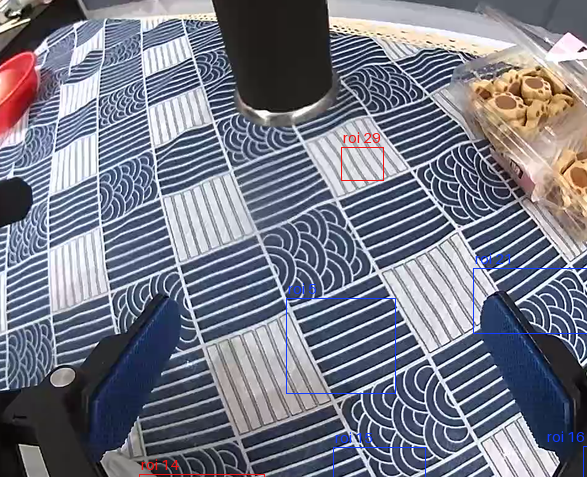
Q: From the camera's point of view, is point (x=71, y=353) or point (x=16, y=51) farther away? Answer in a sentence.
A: It would be point (x=16, y=51).
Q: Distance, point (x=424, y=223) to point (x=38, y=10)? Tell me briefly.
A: Around 87.4 centimetres, point to point.
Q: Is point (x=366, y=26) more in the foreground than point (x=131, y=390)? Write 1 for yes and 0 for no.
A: 0
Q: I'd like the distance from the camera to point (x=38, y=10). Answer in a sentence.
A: I'd say 58.0 centimetres.
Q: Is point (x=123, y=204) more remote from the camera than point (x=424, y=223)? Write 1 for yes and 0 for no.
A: 1
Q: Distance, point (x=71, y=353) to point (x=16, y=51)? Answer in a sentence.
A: I'd say 66.3 centimetres.
